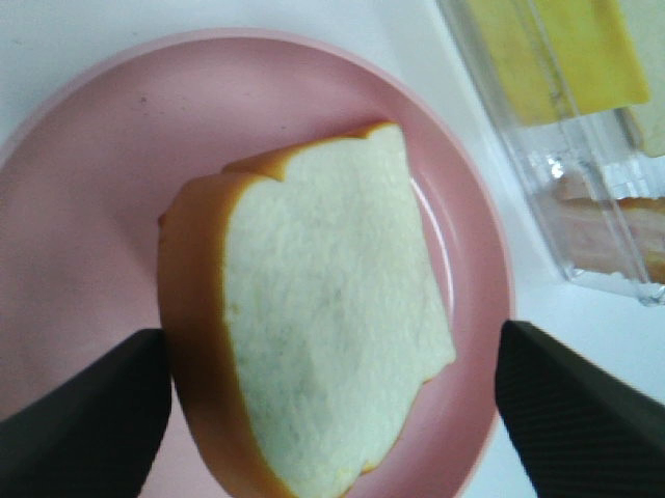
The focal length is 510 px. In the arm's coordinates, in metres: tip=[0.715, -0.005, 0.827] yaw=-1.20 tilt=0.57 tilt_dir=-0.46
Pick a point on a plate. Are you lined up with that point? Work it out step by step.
Plate: pixel (179, 106)
Where the gripper would land: (228, 308)
Error right in the image ≈ -0.021 m
Error up in the image ≈ 0.076 m
Image right, in the arm's axes = (cos(yaw), sin(yaw)) = (cos(-1.20), sin(-1.20)) = (0.362, -0.932)
Image up, in the arm's axes = (-sin(yaw), cos(yaw)) = (0.932, 0.362)
Move = error right × image right + error up × image up = -0.021 × (0.362, -0.932) + 0.076 × (0.932, 0.362) = (0.063, 0.047) m
Goal = tip + move = (0.715, -0.005) + (0.063, 0.047) = (0.778, 0.042) m
Length of the move = √(0.063² + 0.047²) = 0.079 m
Lined up (within 0.02 m)? 0.079 ≥ 0.02, so no
